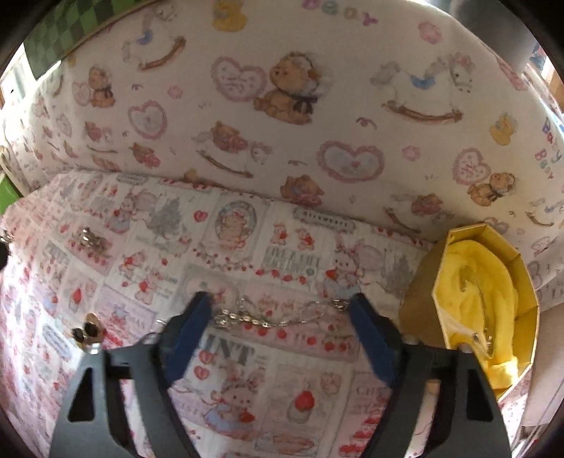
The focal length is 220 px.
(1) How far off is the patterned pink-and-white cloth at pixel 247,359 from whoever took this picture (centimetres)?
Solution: 10.1 centimetres
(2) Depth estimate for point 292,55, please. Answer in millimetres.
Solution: 64 millimetres
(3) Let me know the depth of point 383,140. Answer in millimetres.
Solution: 88 millimetres
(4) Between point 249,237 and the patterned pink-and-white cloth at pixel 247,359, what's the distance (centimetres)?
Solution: 7.5 centimetres
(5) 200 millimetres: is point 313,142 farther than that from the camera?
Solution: No
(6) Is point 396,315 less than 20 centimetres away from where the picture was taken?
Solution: Yes
